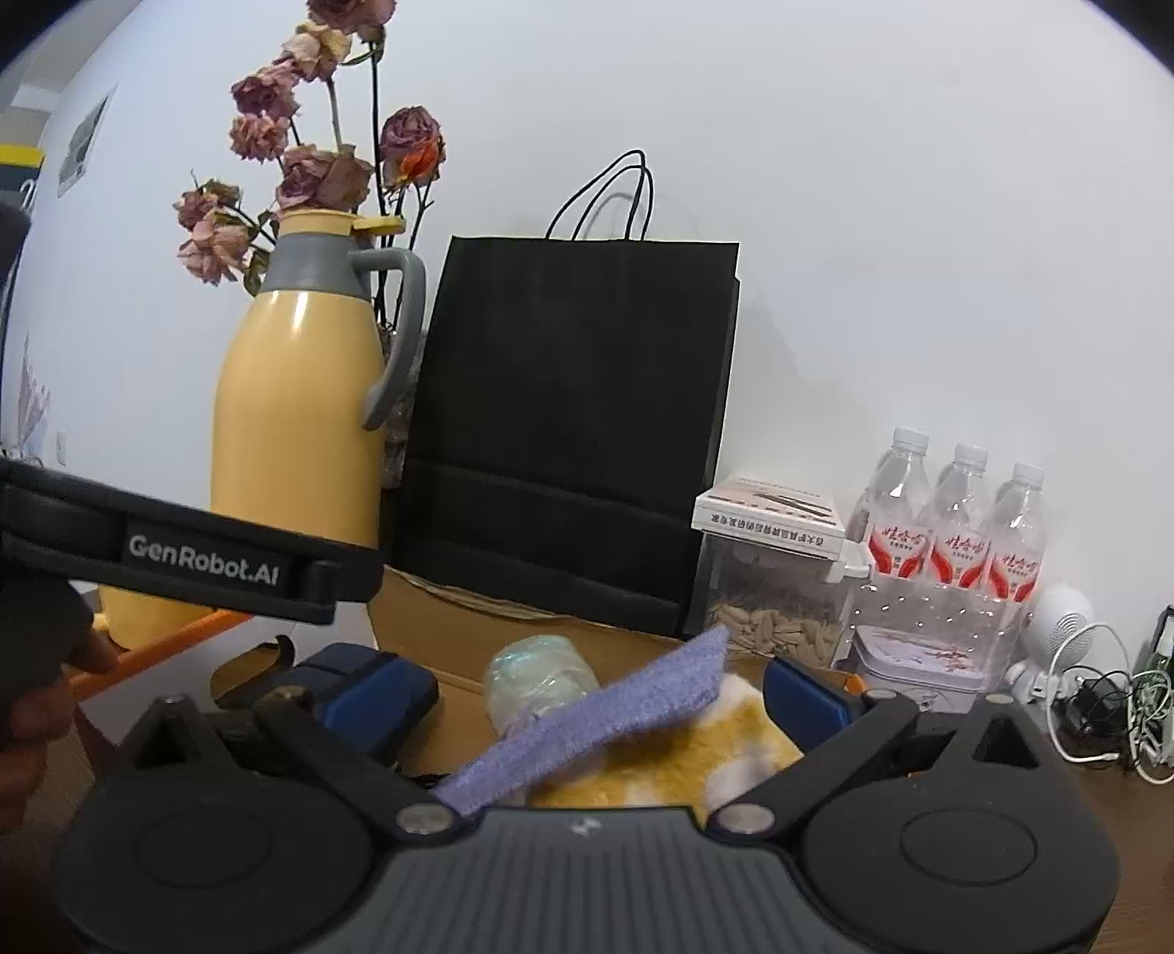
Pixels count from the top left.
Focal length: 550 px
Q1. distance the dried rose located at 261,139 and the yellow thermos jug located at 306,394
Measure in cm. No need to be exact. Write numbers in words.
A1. thirty-three centimetres

